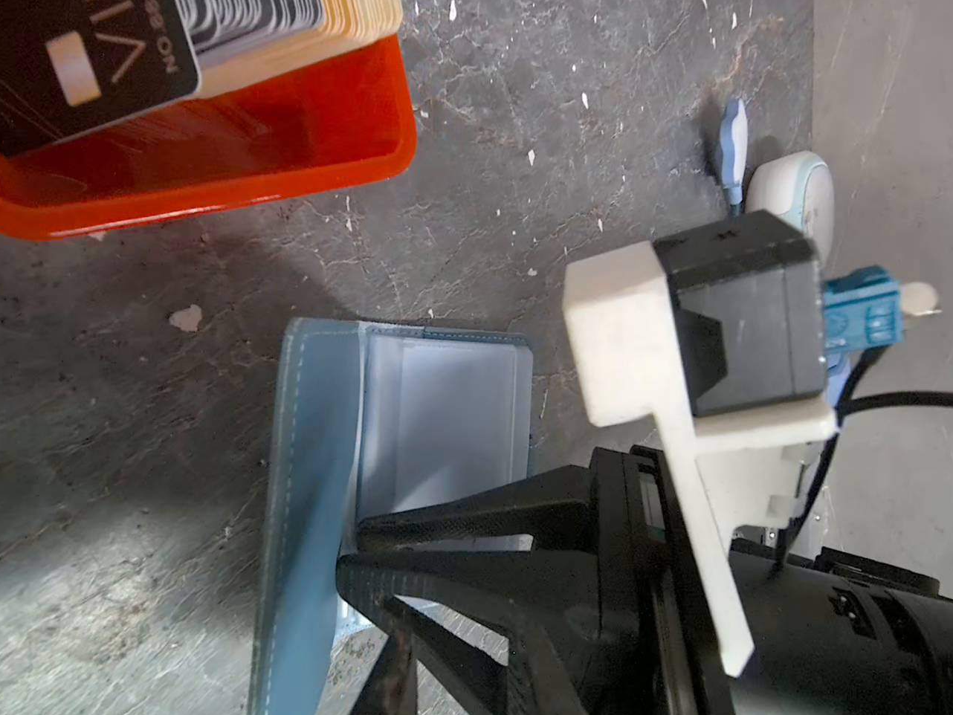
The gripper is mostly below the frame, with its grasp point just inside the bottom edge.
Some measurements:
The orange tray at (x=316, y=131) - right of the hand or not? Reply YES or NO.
NO.
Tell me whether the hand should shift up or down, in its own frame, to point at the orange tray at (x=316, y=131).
Up.
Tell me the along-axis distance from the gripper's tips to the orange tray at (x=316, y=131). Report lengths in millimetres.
Approximately 106 millimetres.
